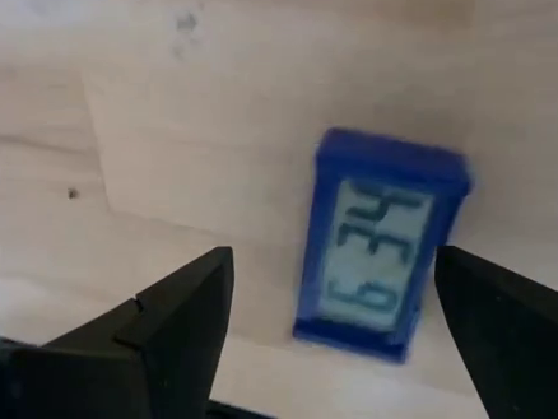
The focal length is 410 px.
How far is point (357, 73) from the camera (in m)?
0.097
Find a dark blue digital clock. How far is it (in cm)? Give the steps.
Pixel: (384, 243)
Edge pixels: (308, 229), (432, 259)
Span in the image = √((432 - 308)² + (259 - 229)²) = 128 px
True span ≈ 3.1 cm
Depth = focal length × true span / span in the image = 410 × 3.1 / 128 = 9.9 cm
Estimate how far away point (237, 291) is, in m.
0.146
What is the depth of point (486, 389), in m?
0.083
